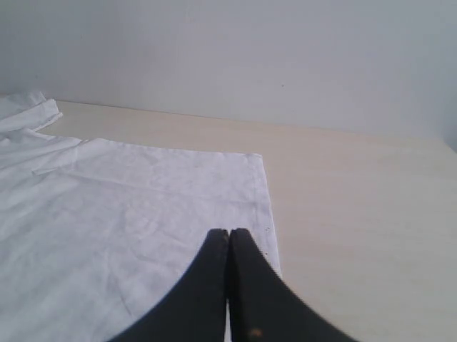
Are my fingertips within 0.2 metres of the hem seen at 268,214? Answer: no
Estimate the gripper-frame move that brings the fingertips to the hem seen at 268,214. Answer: right: 0.056 metres / down: 0.150 metres / forward: 0.287 metres
